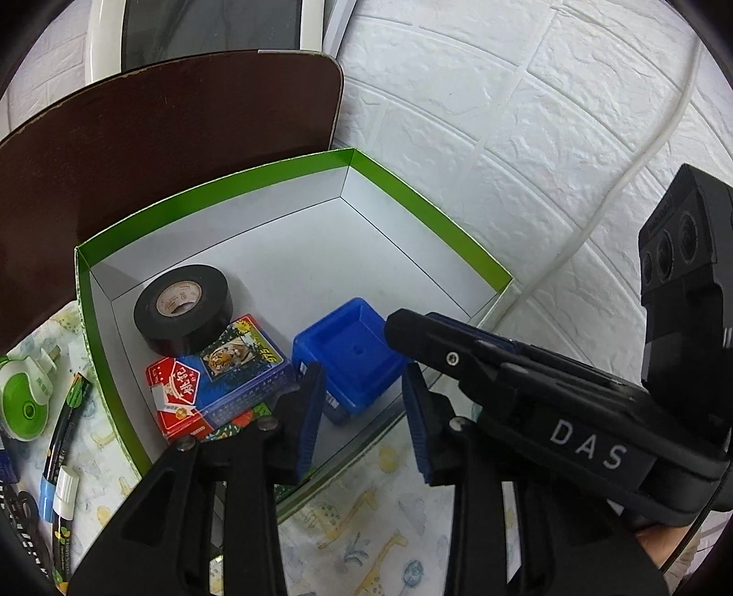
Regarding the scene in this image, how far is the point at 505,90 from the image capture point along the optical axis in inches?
5.53

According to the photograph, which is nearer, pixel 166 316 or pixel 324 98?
pixel 166 316

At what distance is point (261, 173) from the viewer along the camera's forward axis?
203mm

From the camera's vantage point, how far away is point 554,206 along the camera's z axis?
0.16 m

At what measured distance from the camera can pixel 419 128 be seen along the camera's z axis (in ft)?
0.67

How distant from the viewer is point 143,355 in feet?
0.49

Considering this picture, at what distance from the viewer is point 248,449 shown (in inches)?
2.54

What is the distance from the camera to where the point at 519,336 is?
0.767ft

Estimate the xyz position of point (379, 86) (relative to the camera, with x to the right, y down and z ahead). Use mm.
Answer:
(10, -197, 203)

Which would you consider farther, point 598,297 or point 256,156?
point 256,156

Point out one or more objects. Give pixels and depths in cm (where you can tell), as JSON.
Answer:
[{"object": "brown board", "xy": [160, 138], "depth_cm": 12.3}, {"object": "small blue square container", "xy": [347, 348], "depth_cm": 14.7}, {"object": "black tape roll", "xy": [184, 306], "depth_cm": 15.3}, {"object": "white cable", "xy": [618, 184]}, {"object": "green box", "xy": [459, 239], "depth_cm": 23.0}, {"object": "white brick-pattern wall", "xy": [505, 114], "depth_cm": 15.2}]

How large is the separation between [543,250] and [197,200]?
267mm

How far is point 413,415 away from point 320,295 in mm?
153

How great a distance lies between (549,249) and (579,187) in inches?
2.17

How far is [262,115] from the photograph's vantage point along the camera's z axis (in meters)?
0.17

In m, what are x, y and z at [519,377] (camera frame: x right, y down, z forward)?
(0.037, 0.019, 0.060)

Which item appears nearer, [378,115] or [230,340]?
[230,340]

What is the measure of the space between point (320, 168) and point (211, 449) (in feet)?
0.82
